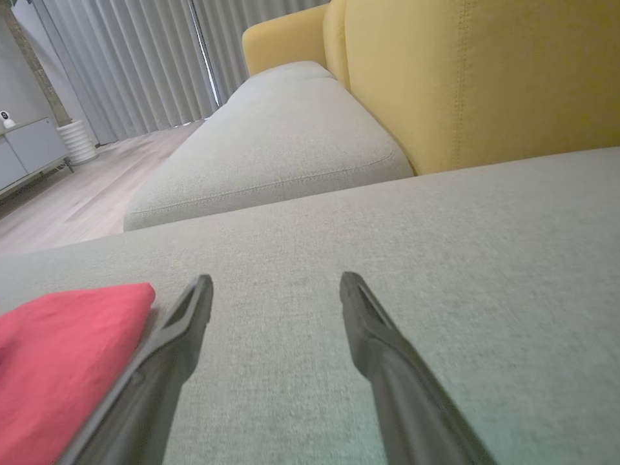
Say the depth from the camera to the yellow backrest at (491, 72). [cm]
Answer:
~42.8 centimeters
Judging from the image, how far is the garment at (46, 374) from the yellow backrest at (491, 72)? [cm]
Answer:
~53.5 centimeters
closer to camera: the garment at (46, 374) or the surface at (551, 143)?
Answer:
the garment at (46, 374)
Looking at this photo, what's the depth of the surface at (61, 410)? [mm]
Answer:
~135 millimeters
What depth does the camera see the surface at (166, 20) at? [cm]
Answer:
~308.2 centimeters
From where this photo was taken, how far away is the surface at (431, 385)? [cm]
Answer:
~6.8 centimeters
